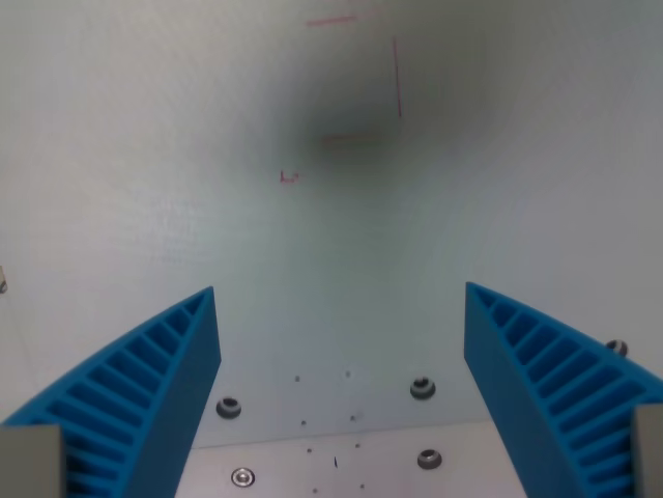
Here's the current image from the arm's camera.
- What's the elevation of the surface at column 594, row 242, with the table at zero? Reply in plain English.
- Its height is 0.0 cm.
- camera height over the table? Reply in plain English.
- The camera is at 38.5 cm.
